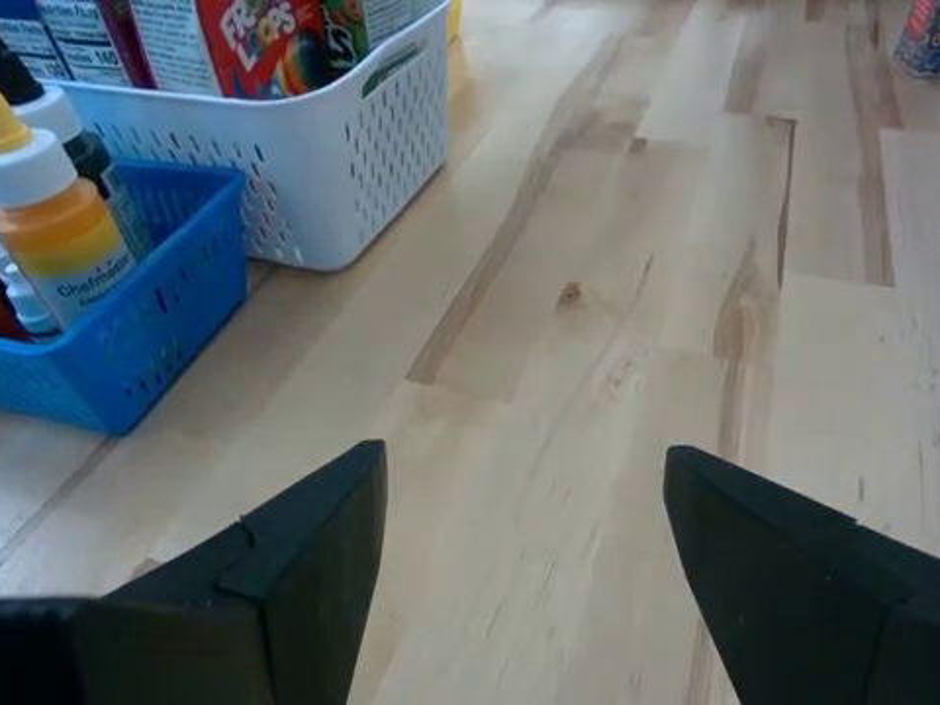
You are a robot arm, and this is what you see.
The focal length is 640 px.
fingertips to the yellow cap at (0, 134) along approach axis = 0.105 m.
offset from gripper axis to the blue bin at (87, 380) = Left 0.136 m / down 0.022 m.
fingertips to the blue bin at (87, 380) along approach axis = 0.095 m.
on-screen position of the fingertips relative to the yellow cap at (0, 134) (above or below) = Below.
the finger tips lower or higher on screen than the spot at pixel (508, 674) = Higher.
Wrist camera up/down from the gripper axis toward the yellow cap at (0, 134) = Up.
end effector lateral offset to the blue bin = Left 0.136 m.
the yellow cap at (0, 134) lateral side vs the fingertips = Left.
